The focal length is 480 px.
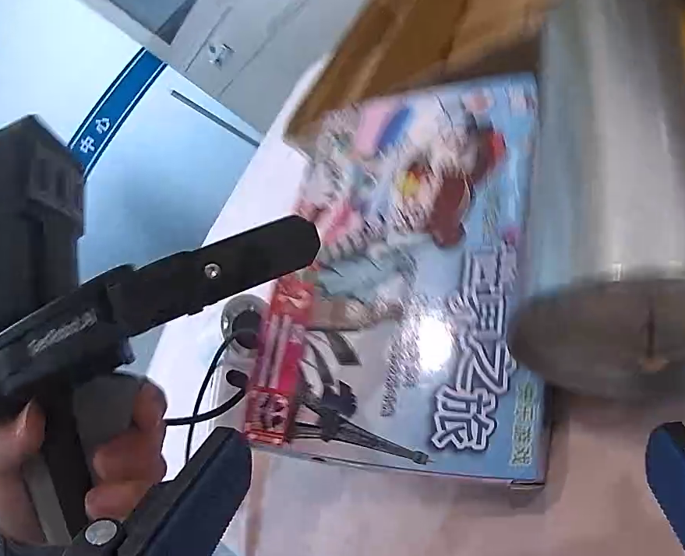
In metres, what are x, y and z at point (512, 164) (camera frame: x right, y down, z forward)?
(0.069, -0.048, 0.187)

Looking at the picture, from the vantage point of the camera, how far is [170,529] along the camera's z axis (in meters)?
0.073

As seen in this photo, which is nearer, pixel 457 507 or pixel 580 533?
pixel 580 533

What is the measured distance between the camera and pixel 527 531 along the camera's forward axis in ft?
0.507

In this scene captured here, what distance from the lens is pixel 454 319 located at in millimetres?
180

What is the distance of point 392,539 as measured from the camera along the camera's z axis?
204 millimetres

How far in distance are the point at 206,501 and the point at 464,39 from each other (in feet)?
1.490

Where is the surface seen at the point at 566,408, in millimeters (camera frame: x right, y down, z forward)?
(86, 52, 169)

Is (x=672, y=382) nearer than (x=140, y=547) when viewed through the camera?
No

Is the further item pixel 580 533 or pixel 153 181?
pixel 153 181

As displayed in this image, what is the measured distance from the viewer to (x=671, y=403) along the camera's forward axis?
135mm

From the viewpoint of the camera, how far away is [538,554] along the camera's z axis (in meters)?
0.146

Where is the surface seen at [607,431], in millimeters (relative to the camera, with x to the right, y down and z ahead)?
(95, 57, 150)

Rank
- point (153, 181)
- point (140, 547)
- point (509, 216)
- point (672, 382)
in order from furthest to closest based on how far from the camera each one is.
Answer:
point (153, 181) → point (509, 216) → point (672, 382) → point (140, 547)

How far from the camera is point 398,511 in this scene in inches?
8.25

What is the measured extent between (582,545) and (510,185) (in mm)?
143

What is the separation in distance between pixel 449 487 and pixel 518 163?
14.4 cm

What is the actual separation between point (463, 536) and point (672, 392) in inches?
4.06

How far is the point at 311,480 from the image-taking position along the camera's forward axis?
0.891 feet

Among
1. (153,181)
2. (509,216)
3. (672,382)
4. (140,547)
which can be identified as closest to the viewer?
(140,547)

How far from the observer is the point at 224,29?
46.75 inches
